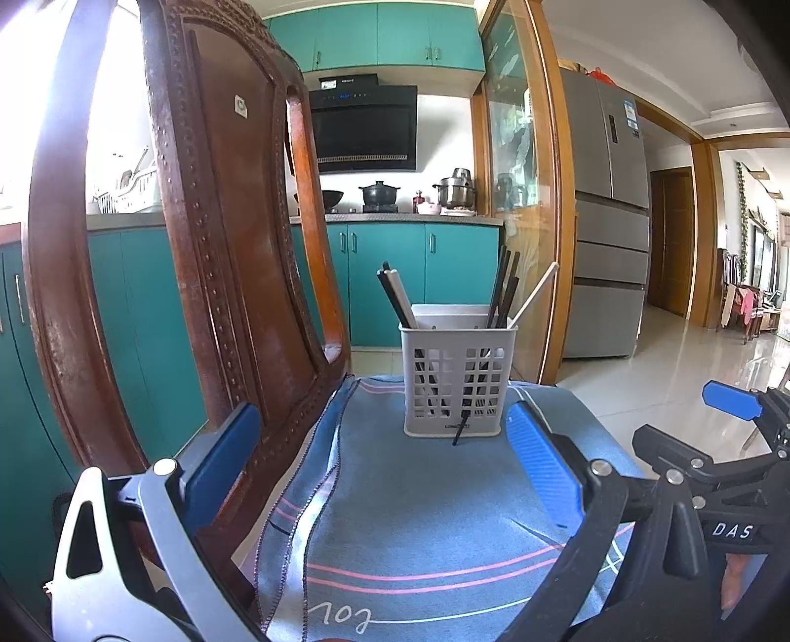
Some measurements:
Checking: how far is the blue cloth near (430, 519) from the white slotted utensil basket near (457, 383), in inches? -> about 7 in
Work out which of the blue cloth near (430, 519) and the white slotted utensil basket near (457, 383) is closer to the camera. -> the blue cloth
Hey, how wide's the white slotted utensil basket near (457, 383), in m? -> about 0.13 m
